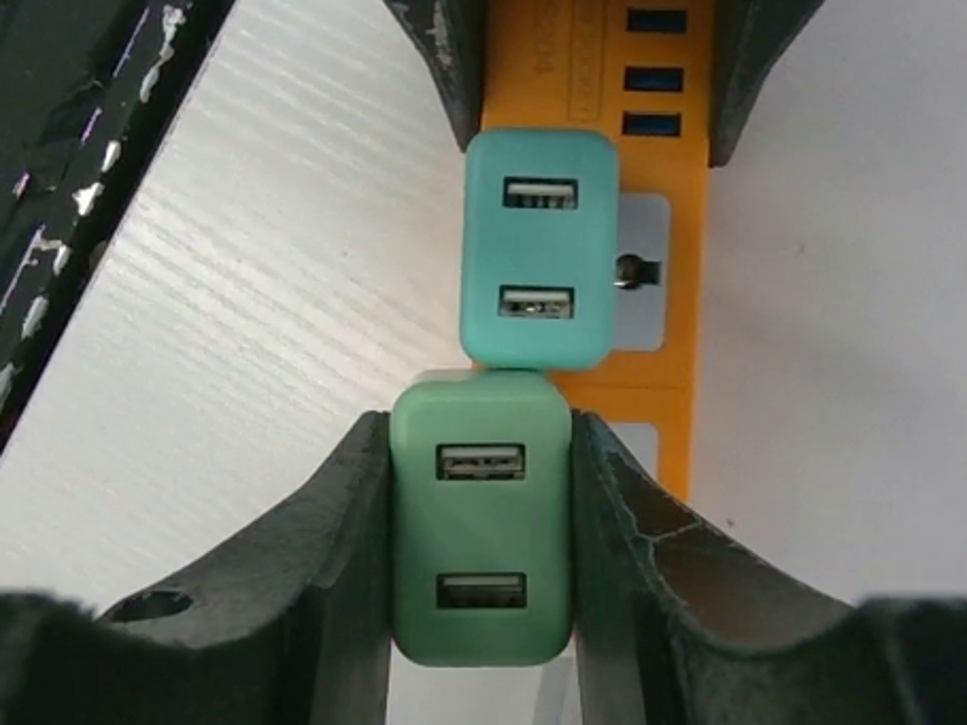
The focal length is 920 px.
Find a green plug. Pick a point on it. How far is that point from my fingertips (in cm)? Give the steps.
Where the fingertips would meet: pixel (482, 428), depth ≈ 15.0 cm
Green plug: pixel (481, 422), depth ≈ 12.7 cm
Ahead = object depth − fingertip depth = 12.7 − 15.0 = -2.3 cm
Right of the fingertips ≈ 0.0 cm
Down from the fingertips ≈ -0.3 cm
Distance = √(ahead² + right² + down²) = √((-2.3)² + 0.0² + (-0.3)²) = 2.3 cm
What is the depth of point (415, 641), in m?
0.128
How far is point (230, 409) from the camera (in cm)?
23.5
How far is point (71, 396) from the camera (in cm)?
23.7
